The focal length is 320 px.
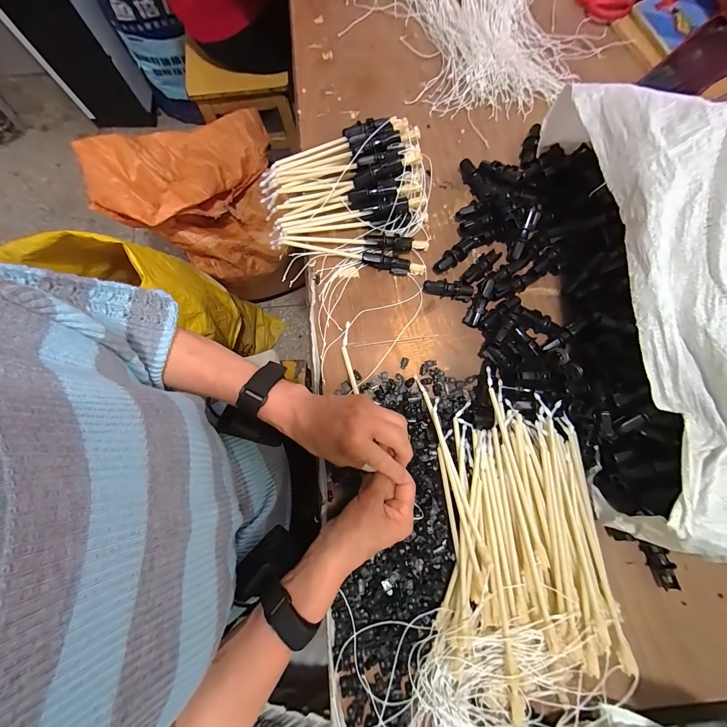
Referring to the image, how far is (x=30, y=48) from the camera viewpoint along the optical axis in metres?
1.03

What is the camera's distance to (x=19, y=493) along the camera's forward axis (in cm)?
14.8

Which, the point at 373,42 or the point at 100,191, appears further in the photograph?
the point at 100,191

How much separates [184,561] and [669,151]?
0.52m

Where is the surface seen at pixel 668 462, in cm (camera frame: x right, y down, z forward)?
(31.5, 10.3, 33.3)

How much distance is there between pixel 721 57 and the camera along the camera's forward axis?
21.02 inches

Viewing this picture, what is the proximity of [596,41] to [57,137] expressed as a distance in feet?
5.58

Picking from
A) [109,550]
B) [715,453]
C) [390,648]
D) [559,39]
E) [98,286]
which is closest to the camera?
[109,550]

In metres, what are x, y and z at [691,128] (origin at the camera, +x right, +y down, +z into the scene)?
(0.291, -0.209, 0.286)

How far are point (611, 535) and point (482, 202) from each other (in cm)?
46.6

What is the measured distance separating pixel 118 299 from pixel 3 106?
1.67 meters

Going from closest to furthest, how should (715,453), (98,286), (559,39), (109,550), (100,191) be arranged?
(109,550), (98,286), (715,453), (559,39), (100,191)

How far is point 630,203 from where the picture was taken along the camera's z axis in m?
0.32

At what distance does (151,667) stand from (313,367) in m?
0.30

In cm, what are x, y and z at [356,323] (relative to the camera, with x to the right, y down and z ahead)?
(-1.0, -5.5, 44.2)

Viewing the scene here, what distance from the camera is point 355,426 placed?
11.46 inches

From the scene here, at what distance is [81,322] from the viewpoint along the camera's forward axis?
22.6 cm

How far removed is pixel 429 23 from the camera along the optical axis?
0.53 meters

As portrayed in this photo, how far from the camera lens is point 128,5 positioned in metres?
0.83

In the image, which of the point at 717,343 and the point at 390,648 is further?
the point at 390,648

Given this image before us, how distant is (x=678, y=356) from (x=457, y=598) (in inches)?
13.03

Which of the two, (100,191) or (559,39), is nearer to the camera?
(559,39)

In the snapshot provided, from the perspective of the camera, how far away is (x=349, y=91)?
0.51 m
